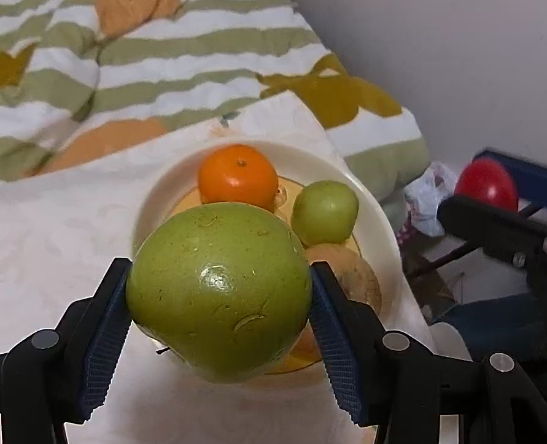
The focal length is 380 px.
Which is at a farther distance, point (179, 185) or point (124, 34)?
point (124, 34)

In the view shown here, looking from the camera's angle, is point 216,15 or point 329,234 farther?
point 216,15

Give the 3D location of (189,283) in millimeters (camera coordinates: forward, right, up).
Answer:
(87, -19, -15)

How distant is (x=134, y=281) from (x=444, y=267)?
2.906 ft

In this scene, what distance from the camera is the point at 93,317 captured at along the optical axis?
0.274 ft

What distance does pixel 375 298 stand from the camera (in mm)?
227

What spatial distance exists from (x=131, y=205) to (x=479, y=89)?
0.688m

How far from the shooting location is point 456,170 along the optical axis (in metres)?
0.758

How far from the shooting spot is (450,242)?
0.801 meters

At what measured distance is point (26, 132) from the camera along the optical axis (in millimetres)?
412

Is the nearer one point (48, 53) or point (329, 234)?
point (329, 234)

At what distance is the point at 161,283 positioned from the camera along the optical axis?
89mm

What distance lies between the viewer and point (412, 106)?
2.658 feet

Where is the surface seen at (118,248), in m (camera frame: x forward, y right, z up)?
(0.258, -0.111, -0.021)

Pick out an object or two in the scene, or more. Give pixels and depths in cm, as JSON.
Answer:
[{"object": "red fruit", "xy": [486, 184], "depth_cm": 13.0}, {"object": "brown fruit", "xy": [351, 275], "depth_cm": 22.2}, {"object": "big green apple", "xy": [219, 293], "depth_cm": 8.8}, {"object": "cream plate", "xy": [158, 201], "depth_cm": 25.9}, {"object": "small green fruit", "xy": [325, 211], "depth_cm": 26.3}]

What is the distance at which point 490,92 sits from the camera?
24.60 inches

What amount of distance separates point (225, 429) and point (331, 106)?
45.3 centimetres

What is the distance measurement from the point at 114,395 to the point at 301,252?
0.178 meters
